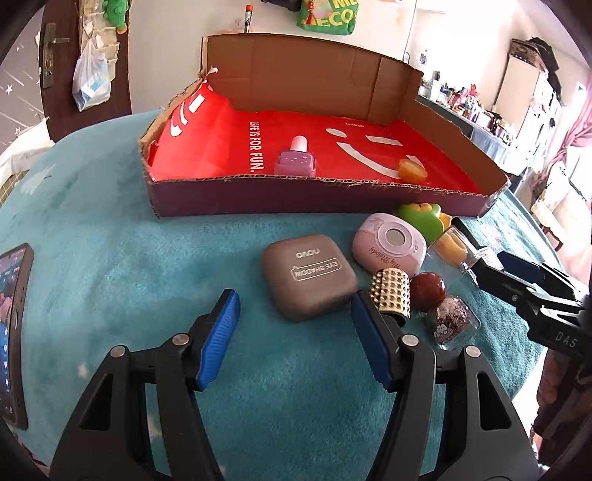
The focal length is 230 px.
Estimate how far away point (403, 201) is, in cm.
17.0
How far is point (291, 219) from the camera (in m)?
0.17
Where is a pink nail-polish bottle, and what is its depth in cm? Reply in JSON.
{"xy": [296, 162], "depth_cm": 18.9}
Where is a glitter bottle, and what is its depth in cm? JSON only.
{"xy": [453, 321], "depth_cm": 10.3}
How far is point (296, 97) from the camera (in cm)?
32.9
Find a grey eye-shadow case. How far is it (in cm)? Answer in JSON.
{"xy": [309, 275], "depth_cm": 11.8}
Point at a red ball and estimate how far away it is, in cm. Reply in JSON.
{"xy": [428, 290], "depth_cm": 12.1}
